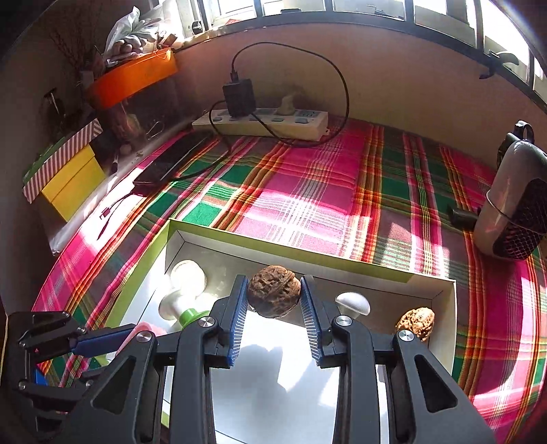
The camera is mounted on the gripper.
Q: Turning the picture 90 degrees anticlockwise into portrait, which half would hold the dark phone, the top or bottom?
A: bottom
Q: Comparing closeness to the camera, which of these claims is accurate: the dark brown walnut is nearer or the power strip is nearer?
A: the dark brown walnut is nearer
Q: If the arm picks up the power strip and sets it down on the dark phone, is its sideways motion in the image leftward?
A: yes
Q: If a depth map placed the dark brown walnut at the distance where the dark phone really is, would the mapped distance for the dark brown walnut be too low or too high?
A: too high
